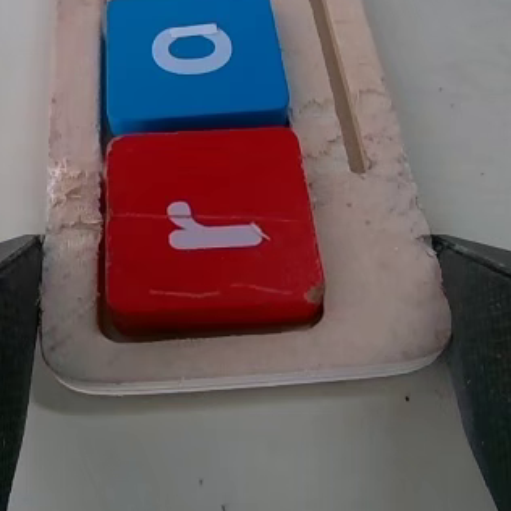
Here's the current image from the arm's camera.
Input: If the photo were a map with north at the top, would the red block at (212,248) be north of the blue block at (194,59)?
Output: no
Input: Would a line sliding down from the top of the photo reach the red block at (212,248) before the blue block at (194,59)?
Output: no
